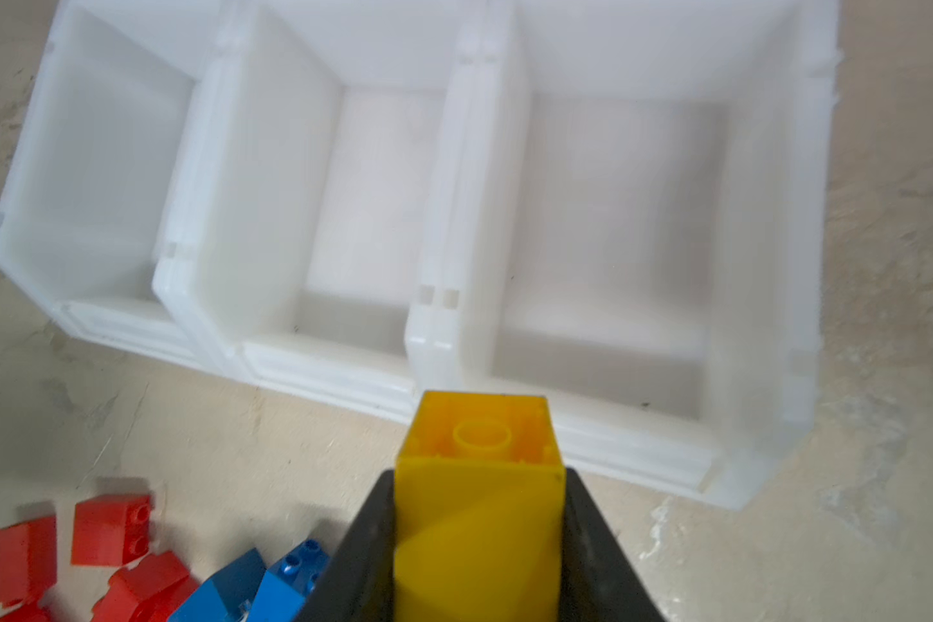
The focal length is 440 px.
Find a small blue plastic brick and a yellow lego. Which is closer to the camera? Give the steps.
Small blue plastic brick: pixel (289, 581), depth ≈ 21.0 cm
Yellow lego: pixel (478, 465), depth ≈ 7.6 cm
Comparison: 7.6 < 21.0
Closer: yellow lego
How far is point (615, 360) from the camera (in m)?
0.213
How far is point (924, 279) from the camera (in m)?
0.191
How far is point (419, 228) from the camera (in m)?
0.249
